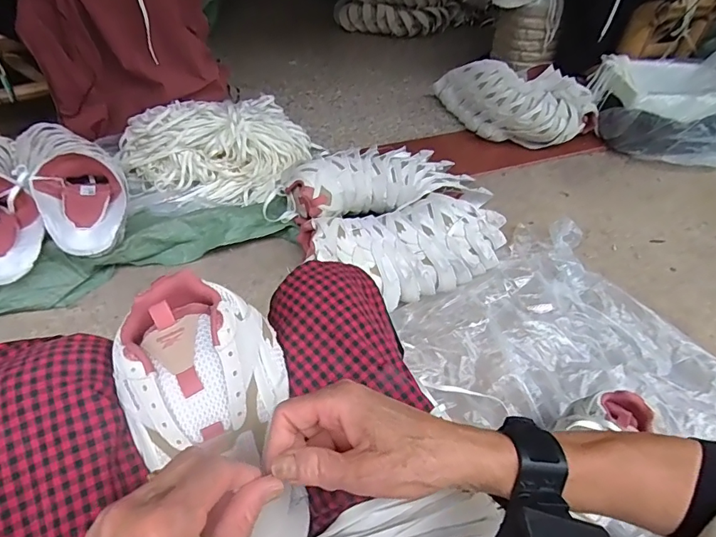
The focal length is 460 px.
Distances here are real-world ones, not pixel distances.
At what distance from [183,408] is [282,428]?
96mm

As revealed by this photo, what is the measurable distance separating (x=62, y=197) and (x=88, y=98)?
374mm

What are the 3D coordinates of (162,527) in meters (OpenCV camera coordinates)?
(-0.089, 0.117, 0.208)

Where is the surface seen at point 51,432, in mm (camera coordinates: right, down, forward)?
(-222, 119, 331)

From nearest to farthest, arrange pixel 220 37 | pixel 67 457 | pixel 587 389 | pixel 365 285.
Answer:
pixel 67 457, pixel 365 285, pixel 587 389, pixel 220 37

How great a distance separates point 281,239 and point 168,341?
660 mm

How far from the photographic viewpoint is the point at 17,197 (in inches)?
34.77

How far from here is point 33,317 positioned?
846mm

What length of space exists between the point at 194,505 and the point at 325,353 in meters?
0.205

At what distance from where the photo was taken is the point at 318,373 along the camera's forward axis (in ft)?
1.352

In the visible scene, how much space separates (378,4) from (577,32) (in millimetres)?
731

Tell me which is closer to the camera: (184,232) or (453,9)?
(184,232)

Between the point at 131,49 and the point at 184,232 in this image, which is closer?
the point at 184,232

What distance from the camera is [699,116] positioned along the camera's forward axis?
1.185 m

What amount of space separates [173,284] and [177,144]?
76.3 cm

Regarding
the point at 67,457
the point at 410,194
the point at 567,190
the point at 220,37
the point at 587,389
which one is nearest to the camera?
the point at 67,457

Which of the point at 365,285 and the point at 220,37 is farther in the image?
the point at 220,37

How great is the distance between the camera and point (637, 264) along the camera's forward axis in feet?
3.546

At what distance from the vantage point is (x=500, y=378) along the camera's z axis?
2.740 feet

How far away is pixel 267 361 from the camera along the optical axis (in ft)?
1.293

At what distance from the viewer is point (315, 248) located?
34.66 inches

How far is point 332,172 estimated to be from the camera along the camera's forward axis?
93.8 cm

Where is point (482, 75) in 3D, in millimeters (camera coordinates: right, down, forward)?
(348, -539, 1279)
